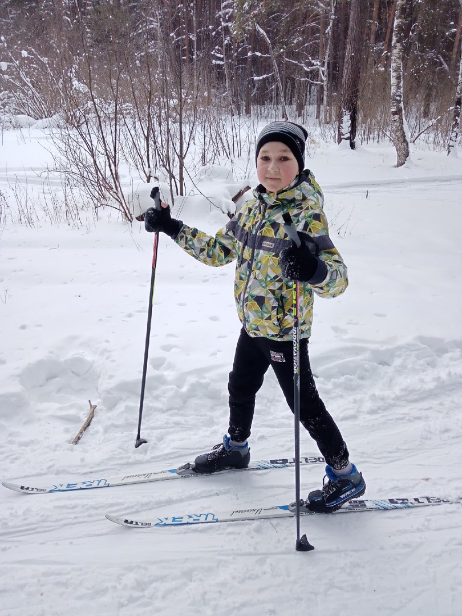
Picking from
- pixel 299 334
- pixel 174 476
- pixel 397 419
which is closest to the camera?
pixel 299 334

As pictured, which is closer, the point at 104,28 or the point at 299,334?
the point at 299,334

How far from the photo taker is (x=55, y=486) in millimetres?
2039

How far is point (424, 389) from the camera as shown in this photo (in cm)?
271

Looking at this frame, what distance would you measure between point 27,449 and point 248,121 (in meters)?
11.6

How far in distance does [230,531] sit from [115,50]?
5.18 m

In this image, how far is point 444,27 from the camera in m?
16.5

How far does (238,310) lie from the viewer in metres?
1.83

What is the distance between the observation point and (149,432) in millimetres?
2418

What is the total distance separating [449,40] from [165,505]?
22.8 m

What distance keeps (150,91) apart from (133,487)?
464cm

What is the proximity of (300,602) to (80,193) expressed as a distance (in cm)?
644

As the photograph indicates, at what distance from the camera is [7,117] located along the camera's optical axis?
41.7 ft

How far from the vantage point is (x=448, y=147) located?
1051cm

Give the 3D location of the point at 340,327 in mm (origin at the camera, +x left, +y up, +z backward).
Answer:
(-915, -159, -3406)

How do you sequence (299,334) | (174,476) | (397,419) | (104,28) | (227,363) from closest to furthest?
(299,334) → (174,476) → (397,419) → (227,363) → (104,28)

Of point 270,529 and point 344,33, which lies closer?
point 270,529

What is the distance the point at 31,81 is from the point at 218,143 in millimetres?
7903

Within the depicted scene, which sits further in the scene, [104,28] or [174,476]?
[104,28]

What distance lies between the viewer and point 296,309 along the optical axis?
1.63 m

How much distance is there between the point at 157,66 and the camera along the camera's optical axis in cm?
512

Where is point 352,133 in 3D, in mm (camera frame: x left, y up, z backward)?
(-3160, 4522, -10609)

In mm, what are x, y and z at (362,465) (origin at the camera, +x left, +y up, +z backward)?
(-704, -844, -2188)
